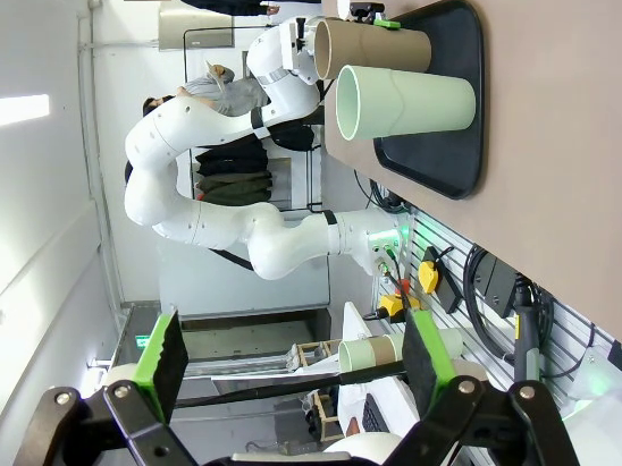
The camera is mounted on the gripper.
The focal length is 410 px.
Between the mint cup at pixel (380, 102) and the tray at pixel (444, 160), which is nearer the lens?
mint cup
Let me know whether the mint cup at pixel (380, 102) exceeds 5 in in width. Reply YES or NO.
NO
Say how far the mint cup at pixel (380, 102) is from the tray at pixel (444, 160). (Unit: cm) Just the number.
17.9
